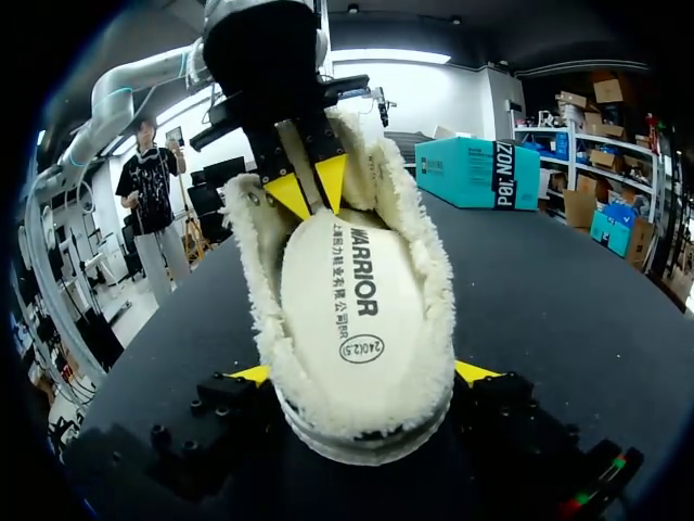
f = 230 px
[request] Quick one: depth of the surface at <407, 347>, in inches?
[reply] I'd say 2.9 inches.
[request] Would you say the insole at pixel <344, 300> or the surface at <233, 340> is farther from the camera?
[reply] The surface at <233, 340> sits farther back.
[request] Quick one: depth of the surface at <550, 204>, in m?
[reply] Approximately 1.830 meters.
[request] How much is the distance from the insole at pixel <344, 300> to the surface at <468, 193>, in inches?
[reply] Straight line: 16.2 inches.
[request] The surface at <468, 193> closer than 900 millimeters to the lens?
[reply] Yes.
